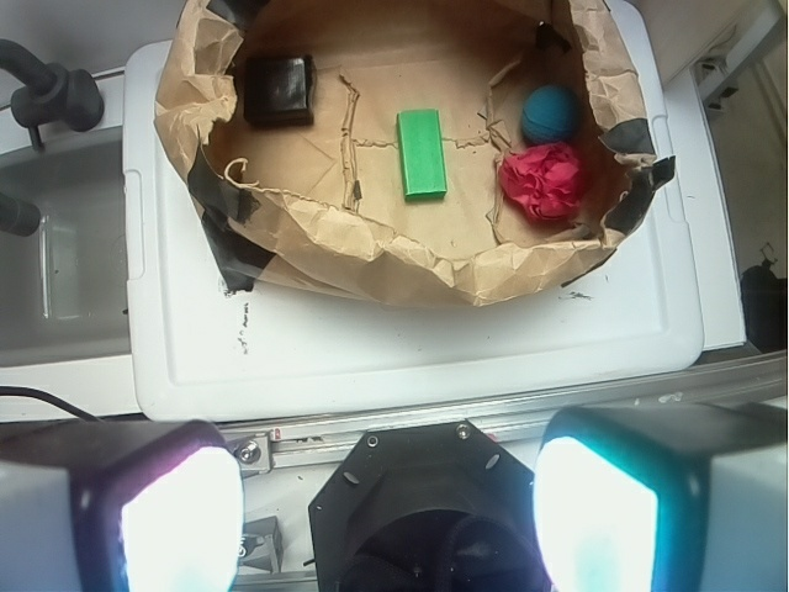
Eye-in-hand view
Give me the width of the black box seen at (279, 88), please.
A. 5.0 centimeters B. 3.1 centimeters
A.
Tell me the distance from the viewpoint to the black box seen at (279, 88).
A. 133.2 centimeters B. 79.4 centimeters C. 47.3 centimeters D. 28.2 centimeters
D.
